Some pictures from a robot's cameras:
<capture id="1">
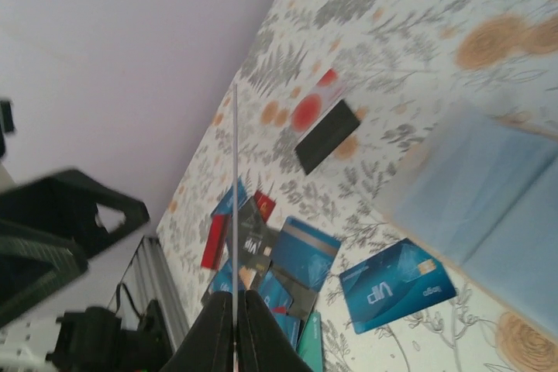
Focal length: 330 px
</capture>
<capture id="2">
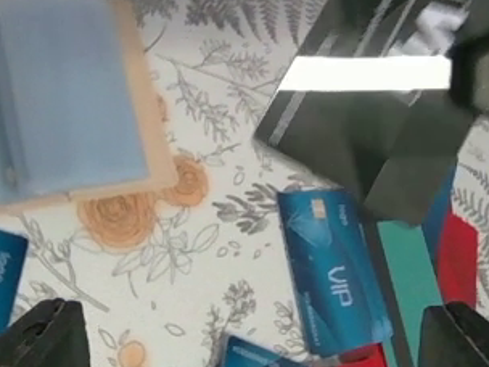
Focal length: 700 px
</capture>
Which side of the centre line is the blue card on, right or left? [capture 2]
Right
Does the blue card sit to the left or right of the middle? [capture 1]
Right
